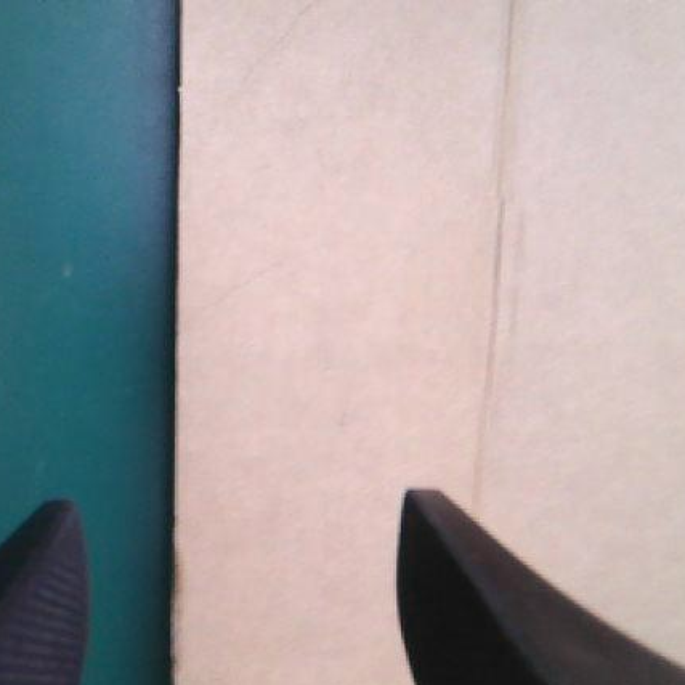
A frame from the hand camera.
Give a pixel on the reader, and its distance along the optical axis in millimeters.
I don't see the reader anywhere in the frame.
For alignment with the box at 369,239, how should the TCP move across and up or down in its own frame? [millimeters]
41mm right / 16mm up
